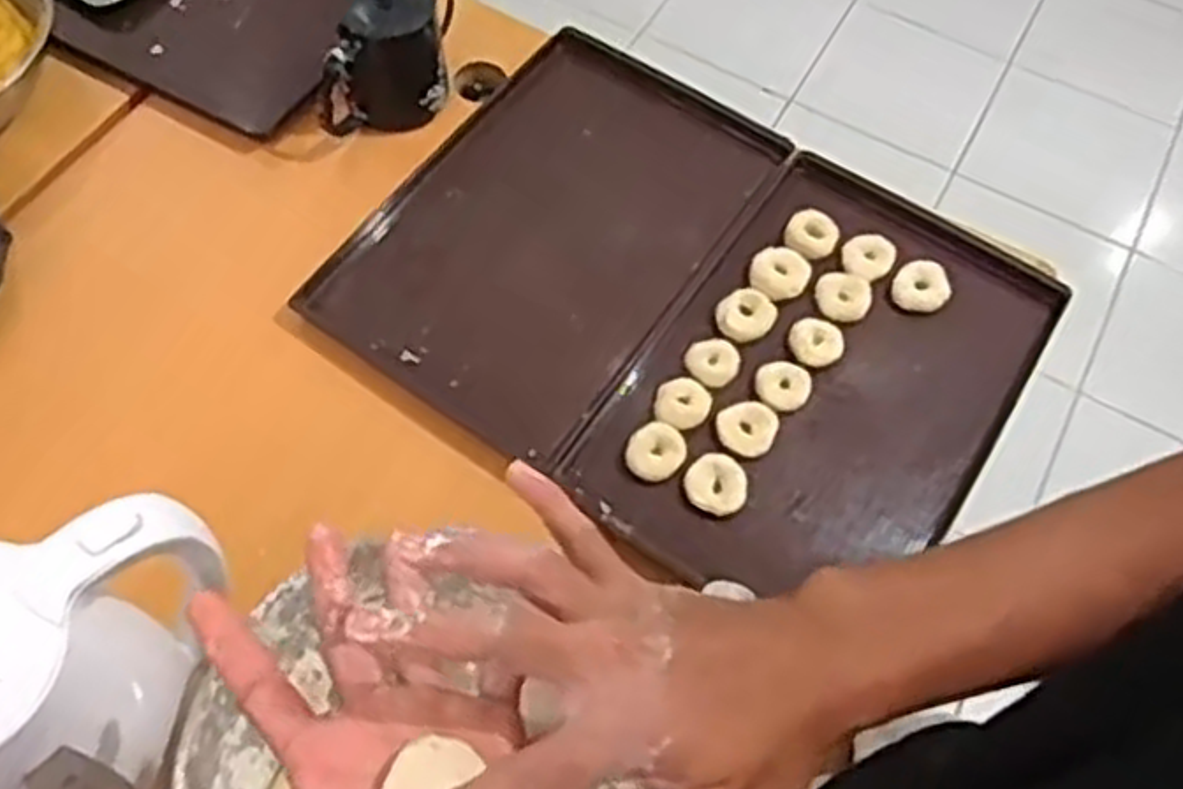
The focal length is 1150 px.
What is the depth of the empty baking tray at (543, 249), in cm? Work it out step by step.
Edges: (665, 75), (411, 397)
Physical size: about 33.4 cm
Apparent size = sqrt((665 - 411)^2 + (397 - 75)^2) = 410 px
Distance = focal length * physical size / apparent size = 1150 * 33.4 / 410 = 93.7 cm
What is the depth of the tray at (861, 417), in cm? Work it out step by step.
Edges: (940, 217), (692, 584)
Physical size: about 33.3 cm
Apparent size = sqrt((940 - 692)^2 + (584 - 217)^2) = 443 px
Distance = focal length * physical size / apparent size = 1150 * 33.3 / 443 = 86.4 cm
